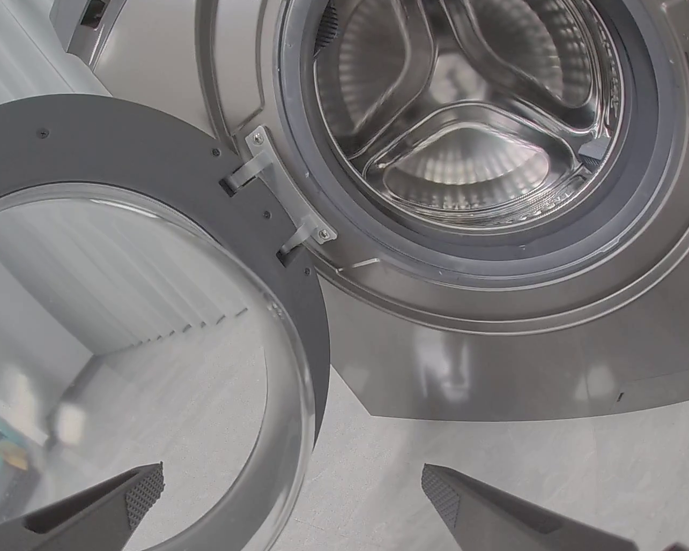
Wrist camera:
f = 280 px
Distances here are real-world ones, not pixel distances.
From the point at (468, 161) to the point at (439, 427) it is 47 centimeters.
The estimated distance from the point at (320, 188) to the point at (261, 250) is 9 centimeters.
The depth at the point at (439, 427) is 46 centimeters.
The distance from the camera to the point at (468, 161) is 47 centimeters.
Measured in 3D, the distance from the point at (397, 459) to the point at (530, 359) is 30 centimeters.
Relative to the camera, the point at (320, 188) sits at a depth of 26 centimeters.
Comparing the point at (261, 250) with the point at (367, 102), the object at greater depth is the point at (367, 102).
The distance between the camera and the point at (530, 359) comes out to 31 centimeters.
